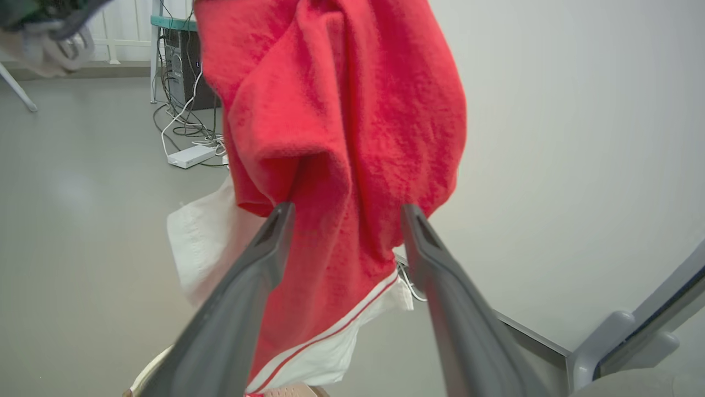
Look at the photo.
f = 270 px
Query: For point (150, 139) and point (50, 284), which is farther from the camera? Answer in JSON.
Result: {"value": "point (150, 139)"}
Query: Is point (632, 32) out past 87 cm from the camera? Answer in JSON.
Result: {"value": false}
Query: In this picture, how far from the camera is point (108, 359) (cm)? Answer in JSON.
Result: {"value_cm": 49.7}
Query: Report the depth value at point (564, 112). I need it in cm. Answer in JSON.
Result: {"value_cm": 49.3}
